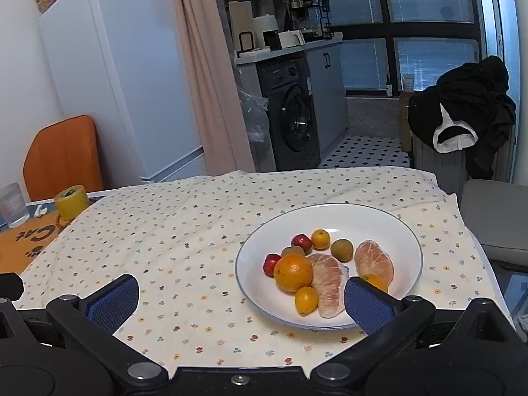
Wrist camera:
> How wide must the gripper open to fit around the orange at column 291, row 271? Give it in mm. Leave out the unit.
40
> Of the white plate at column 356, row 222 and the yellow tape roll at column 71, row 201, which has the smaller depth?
white plate
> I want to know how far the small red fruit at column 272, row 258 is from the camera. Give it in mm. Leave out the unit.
362
